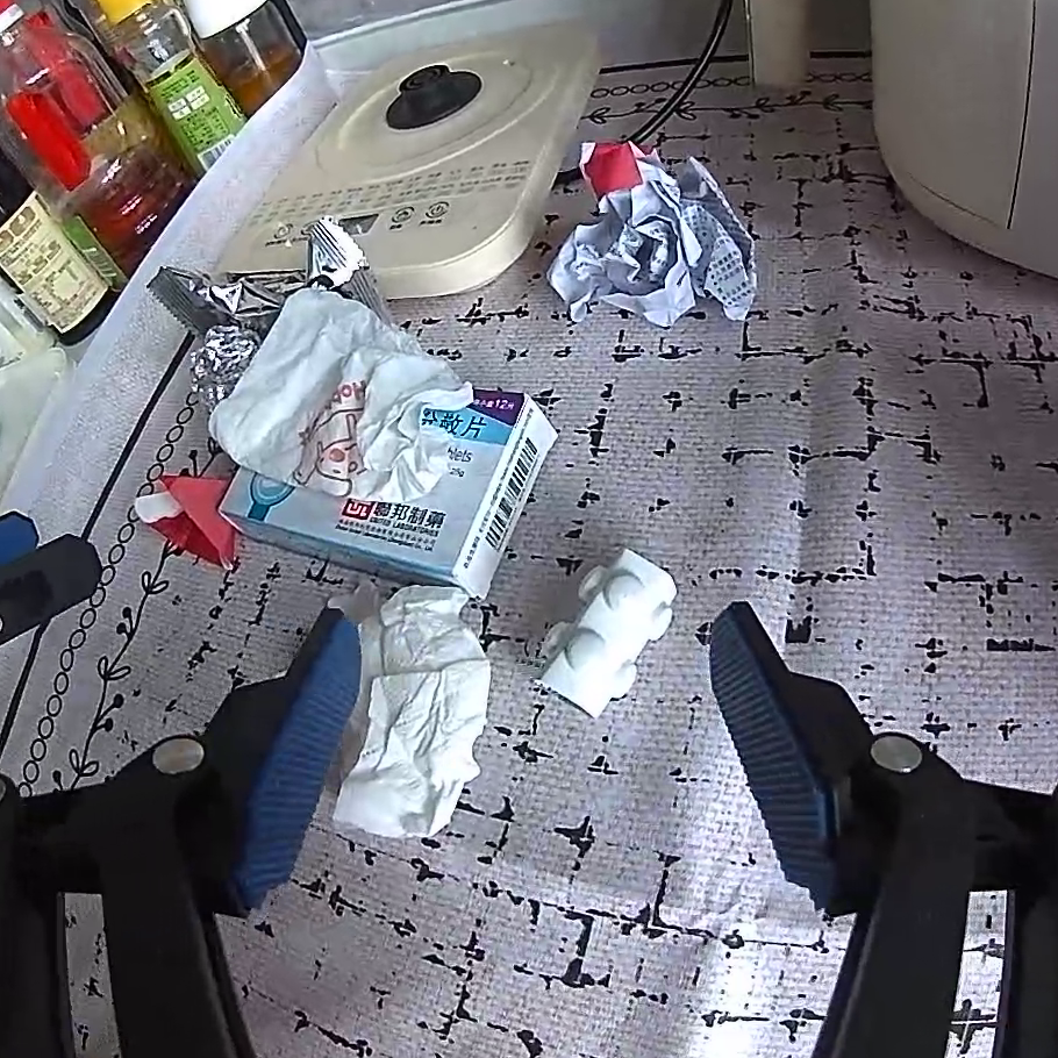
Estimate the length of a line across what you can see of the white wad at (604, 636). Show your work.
Physical span: about 4.1 cm
Edge pixels: (566, 700), (650, 562)
Apparent span = sqrt((650 - 566)^2 + (700 - 562)^2) = 162 px
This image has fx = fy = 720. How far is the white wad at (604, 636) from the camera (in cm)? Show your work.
Depth = focal length * physical span / apparent span = 720 * 4.1 / 162 = 18.2 cm
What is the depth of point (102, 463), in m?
0.312
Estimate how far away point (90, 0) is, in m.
0.315
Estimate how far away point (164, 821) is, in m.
0.061
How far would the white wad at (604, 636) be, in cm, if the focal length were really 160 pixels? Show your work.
Depth = focal length * physical span / apparent span = 160 * 4.1 / 162 = 4.0 cm
